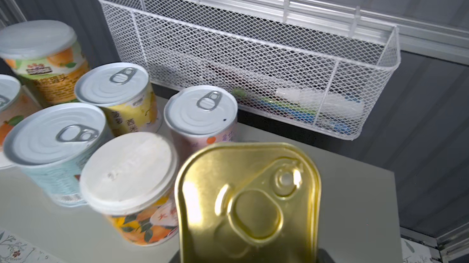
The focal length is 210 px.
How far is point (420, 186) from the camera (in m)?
0.491
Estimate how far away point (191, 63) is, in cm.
29.8
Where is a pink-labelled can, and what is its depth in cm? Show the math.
Pixel: (199, 114)
Edge pixels: (171, 129), (237, 104)
Span in the image = sqrt((237 - 171)^2 + (129 - 104)^2) = 71 px
Actual span: about 7.2 cm
Distance from the camera = focal length * actual span / span in the image = 210 * 7.2 / 71 = 21.3 cm
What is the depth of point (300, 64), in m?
0.248
